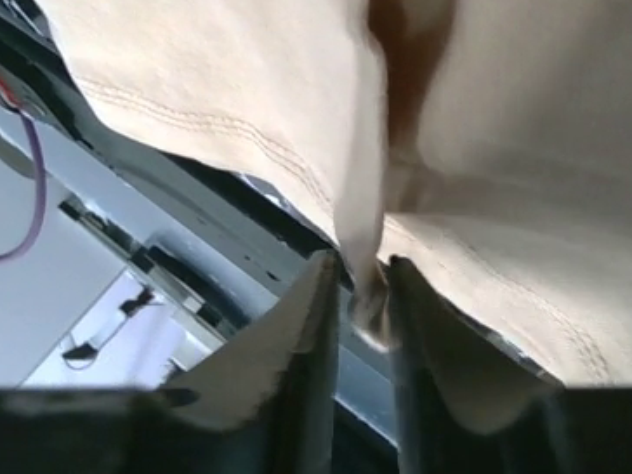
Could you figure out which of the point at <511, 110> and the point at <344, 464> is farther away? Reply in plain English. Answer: Checking the point at <511, 110> against the point at <344, 464>, the farther from the camera turns out to be the point at <344, 464>.
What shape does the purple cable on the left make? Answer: A curved, hook-like arc
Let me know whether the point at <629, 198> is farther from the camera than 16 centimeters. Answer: No.
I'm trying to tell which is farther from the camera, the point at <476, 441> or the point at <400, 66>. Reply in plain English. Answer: Checking the point at <476, 441> against the point at <400, 66>, the farther from the camera turns out to be the point at <400, 66>.
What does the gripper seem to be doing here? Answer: It seems to be pinching or handling a piece of fabric by its stitched edge.
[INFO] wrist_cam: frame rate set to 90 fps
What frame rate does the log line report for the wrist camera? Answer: 90 fps
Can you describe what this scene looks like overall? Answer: A large piece of pale fabric with stitched hems fills the upper and right parts of the view, with dark gripper fingers reaching in from the bottom. Behind it are grey and black bars running diagonally, and on the left there is a purple cable and some hardware against a pale background.
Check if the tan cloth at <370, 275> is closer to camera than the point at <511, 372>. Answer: No.
